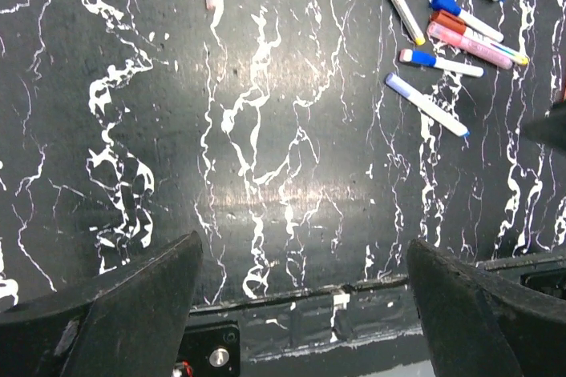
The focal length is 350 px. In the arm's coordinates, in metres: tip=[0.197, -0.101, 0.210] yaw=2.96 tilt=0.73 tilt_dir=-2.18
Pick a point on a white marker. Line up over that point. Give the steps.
White marker: at (394, 82)
Spot straight below the gripper: (234, 171)
Gap right in the image ≈ 0.166 m
Gap up in the image ≈ 0.086 m
Image right, in the arm's axes = (cos(yaw), sin(yaw)) = (cos(2.96), sin(2.96)) = (-0.984, 0.181)
Image up, in the arm's axes = (-sin(yaw), cos(yaw)) = (-0.181, -0.984)
Move = gap right × image right + gap up × image up = 0.166 × (-0.984, 0.181) + 0.086 × (-0.181, -0.984) = (-0.179, -0.055) m
Target = tip + move = (0.197, -0.101) + (-0.179, -0.055) = (0.018, -0.156) m
Length of the move = √((-0.179)² + (-0.055)²) = 0.187 m
Lined up to begin with (within 0.02 m)? 0.187 ≥ 0.02, so no
